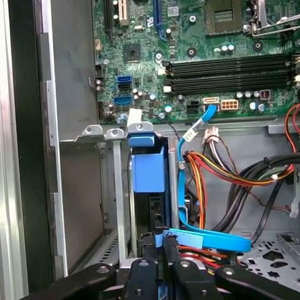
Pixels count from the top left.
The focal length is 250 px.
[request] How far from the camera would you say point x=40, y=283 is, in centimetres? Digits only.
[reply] 16.5
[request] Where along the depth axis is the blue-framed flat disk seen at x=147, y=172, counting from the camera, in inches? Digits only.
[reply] 6.7
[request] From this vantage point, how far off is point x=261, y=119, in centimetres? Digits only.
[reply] 30.3
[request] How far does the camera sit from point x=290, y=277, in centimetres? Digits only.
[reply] 22.4
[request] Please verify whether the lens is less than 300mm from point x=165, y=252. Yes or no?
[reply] yes
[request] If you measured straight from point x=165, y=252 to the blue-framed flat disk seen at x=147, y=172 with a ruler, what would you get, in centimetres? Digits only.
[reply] 5.5
